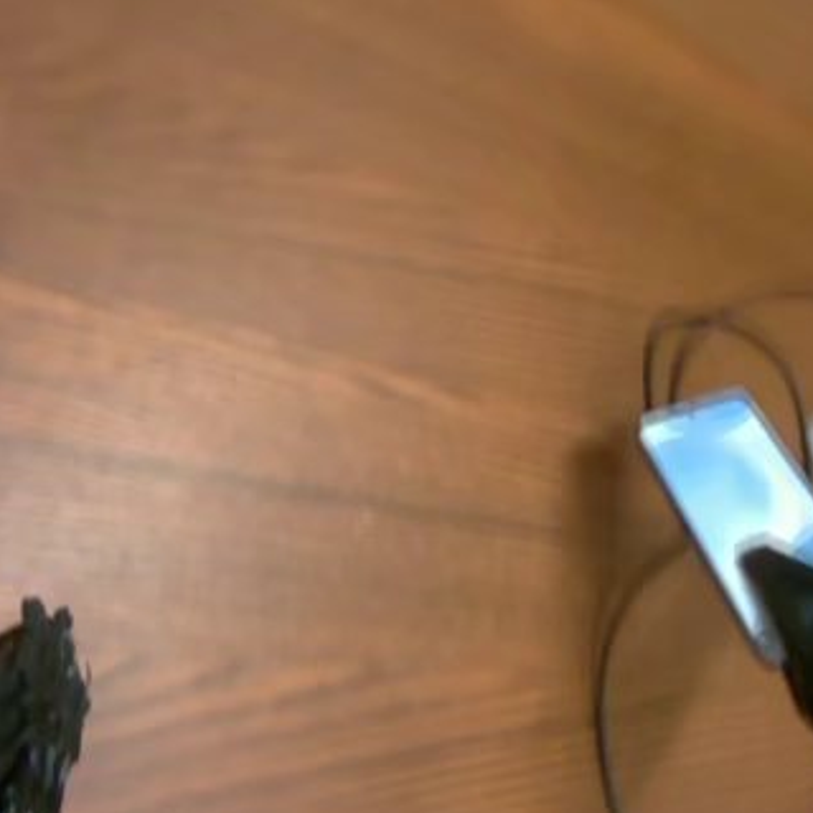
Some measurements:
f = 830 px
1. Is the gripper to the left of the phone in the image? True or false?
True
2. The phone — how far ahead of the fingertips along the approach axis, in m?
The fingertips would draw level with the phone after a forward move of 0.330 metres.
